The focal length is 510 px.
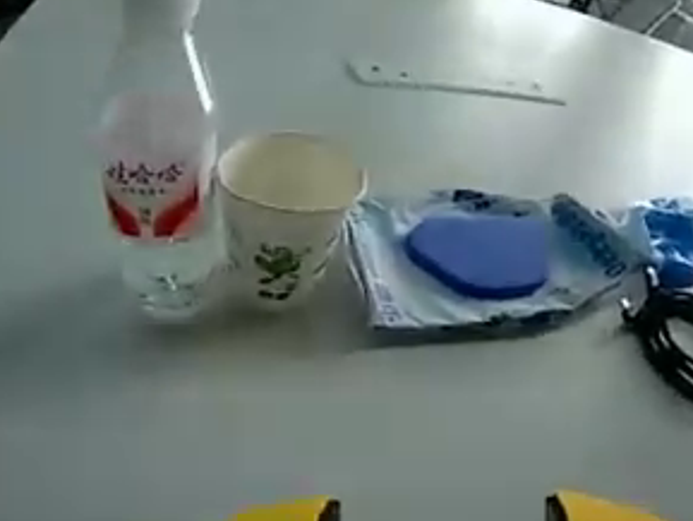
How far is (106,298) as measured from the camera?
0.27m

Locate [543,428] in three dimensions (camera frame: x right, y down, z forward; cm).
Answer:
(10.6, 9.3, 25.3)

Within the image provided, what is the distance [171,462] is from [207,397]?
3.9cm

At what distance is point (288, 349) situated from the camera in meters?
0.27

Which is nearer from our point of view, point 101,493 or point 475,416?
point 101,493

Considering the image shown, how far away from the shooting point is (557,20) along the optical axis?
3.224 ft

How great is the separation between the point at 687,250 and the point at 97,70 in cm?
61.7

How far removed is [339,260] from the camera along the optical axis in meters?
0.32

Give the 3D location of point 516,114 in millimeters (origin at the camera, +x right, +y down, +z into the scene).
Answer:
(189, -170, 538)

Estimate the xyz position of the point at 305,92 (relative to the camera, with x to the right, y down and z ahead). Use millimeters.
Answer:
(-44, -164, 481)

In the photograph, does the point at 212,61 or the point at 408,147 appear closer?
the point at 408,147

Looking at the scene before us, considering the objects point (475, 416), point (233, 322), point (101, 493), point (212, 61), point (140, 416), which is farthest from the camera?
point (212, 61)

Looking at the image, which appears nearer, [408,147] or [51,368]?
[51,368]

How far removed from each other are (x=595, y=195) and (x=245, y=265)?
35.3 centimetres

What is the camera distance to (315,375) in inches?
10.22

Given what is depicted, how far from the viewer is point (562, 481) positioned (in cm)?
23.0

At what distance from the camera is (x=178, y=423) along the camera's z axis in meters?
0.23

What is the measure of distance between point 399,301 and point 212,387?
119 mm

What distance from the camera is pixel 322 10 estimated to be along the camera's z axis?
682 mm

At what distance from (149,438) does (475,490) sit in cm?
16.0

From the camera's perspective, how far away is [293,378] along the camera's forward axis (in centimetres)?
25.6

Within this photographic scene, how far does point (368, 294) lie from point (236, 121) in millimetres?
224

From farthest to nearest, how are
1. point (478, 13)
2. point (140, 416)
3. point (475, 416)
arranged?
point (478, 13), point (475, 416), point (140, 416)
